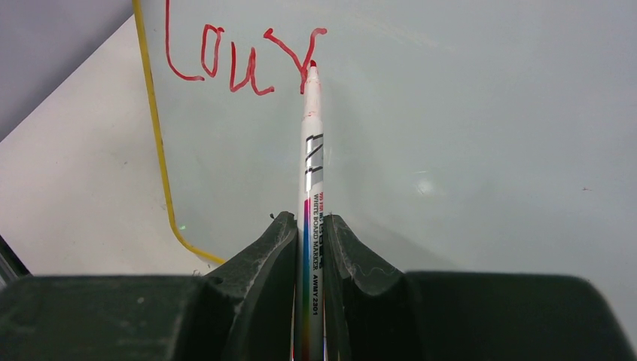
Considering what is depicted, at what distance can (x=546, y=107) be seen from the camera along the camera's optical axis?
14.2cm

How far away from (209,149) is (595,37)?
218 millimetres

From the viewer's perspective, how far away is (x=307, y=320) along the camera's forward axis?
0.109m

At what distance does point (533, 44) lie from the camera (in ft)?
0.442

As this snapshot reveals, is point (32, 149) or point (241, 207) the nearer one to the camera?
point (241, 207)

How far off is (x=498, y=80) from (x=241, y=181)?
16.9cm

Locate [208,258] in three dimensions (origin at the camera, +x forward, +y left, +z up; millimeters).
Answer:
(309, 104, -74)

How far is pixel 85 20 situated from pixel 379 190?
0.510 m

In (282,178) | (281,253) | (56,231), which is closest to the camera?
(281,253)

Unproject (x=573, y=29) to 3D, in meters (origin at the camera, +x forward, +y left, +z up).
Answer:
(0.128, -0.100, 0.060)

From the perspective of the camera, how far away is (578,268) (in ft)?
0.538

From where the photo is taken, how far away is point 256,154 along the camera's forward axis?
219 mm

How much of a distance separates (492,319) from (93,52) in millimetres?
612

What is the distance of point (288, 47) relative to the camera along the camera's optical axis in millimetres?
179

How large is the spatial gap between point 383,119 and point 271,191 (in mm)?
95

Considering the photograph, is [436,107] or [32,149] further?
[32,149]

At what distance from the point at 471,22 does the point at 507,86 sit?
3.2cm

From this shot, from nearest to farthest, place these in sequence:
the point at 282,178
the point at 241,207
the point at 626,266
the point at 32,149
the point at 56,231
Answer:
the point at 626,266 < the point at 282,178 < the point at 241,207 < the point at 56,231 < the point at 32,149

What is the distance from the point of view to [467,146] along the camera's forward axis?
0.162m

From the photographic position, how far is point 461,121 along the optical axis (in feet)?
0.520

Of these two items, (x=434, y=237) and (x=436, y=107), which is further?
(x=434, y=237)

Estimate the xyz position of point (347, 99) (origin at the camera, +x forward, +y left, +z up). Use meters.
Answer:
(0.178, -0.016, 0.044)

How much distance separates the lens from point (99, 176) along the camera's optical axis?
0.376 meters
